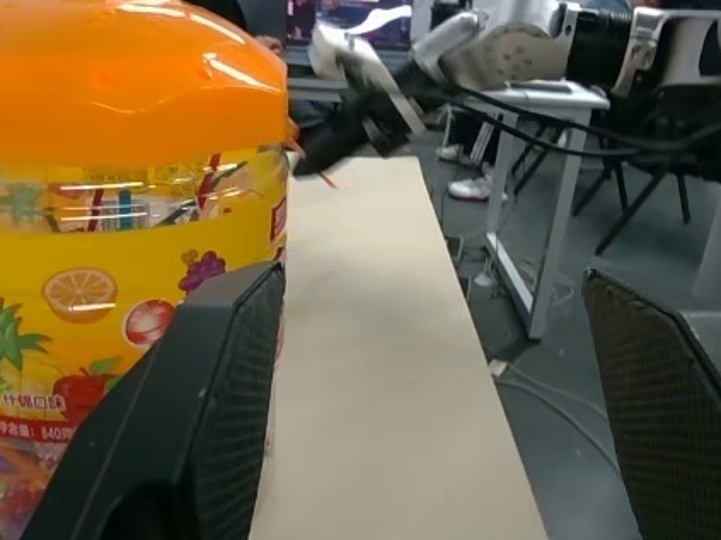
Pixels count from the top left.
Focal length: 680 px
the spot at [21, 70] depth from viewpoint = 171 millimetres
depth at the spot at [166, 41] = 190 millimetres
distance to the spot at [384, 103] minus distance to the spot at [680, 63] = 78 millimetres
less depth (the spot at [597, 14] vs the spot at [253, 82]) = The spot at [253, 82]
